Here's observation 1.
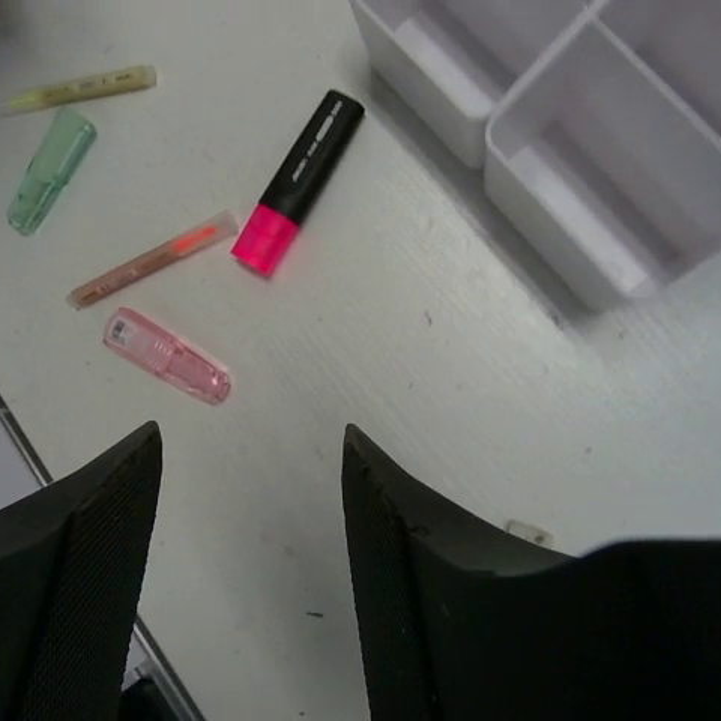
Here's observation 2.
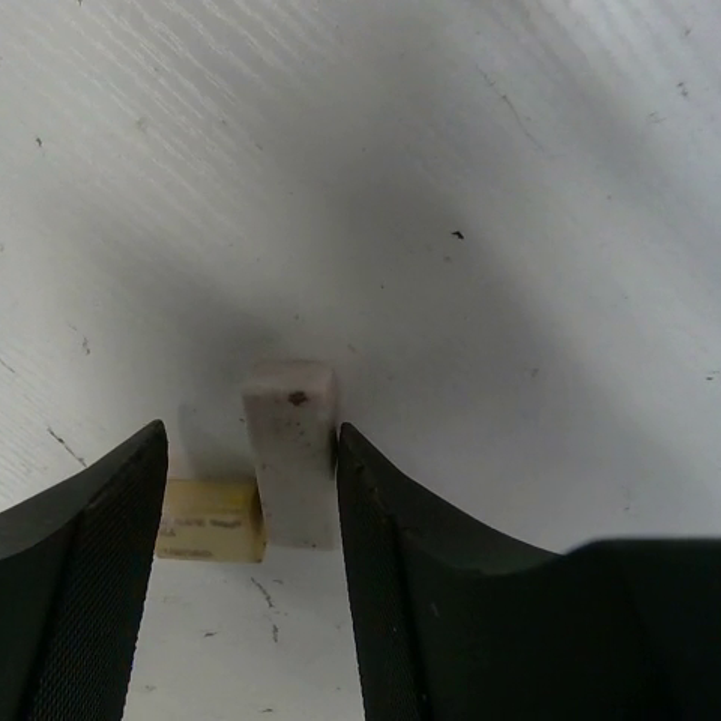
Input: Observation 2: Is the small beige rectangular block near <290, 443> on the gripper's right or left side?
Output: right
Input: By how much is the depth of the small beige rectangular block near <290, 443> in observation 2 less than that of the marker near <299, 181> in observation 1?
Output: 17.4 centimeters
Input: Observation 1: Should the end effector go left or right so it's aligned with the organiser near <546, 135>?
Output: right
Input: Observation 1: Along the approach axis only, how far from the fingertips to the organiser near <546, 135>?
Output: 19.0 centimeters
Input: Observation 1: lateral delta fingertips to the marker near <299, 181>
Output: 1.8 centimeters to the right
